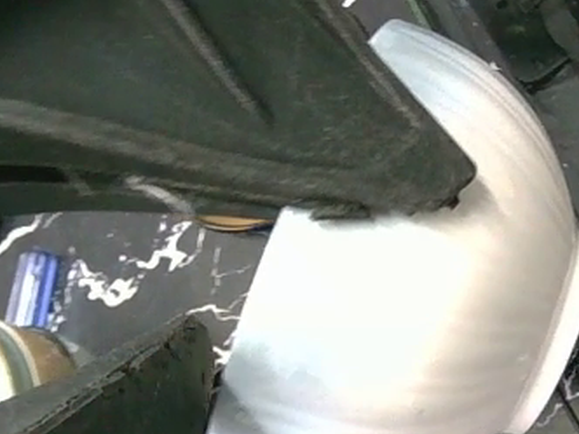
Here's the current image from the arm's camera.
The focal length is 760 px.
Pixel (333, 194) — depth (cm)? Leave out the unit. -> 12.8
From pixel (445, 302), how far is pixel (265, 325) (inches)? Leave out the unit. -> 1.3
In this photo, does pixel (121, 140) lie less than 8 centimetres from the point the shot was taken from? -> no
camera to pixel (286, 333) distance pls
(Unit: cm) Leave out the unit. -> 13.8
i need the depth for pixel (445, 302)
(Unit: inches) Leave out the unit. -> 5.3
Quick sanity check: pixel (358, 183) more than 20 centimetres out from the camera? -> no
